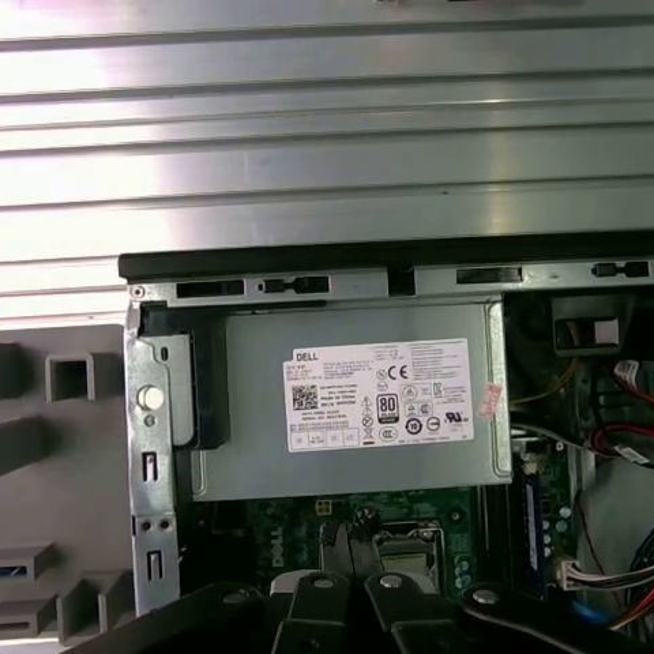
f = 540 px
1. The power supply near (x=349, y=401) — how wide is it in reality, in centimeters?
My estimate is 7.8 cm.
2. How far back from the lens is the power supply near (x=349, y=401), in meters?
Close to 0.224 m.
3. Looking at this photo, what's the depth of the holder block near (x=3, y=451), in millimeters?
Approximately 323 mm.
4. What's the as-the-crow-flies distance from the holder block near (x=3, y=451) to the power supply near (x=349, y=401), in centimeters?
~22.9 cm
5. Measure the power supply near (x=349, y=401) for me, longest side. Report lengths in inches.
I make the power supply near (x=349, y=401) about 4.4 in.
